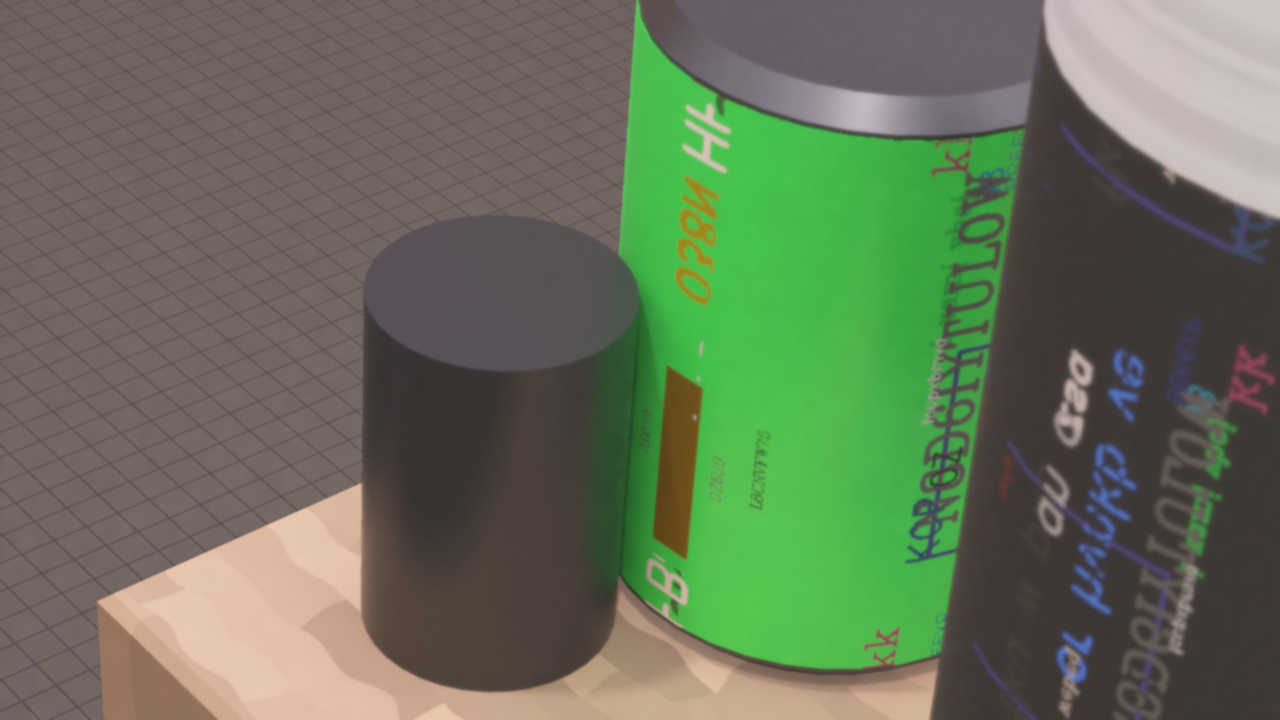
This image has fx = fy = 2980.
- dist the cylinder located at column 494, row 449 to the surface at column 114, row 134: 1767mm
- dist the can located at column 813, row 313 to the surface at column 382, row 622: 92mm
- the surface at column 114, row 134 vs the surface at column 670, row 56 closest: the surface at column 670, row 56
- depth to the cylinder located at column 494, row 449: 451mm
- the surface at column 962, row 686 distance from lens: 395mm
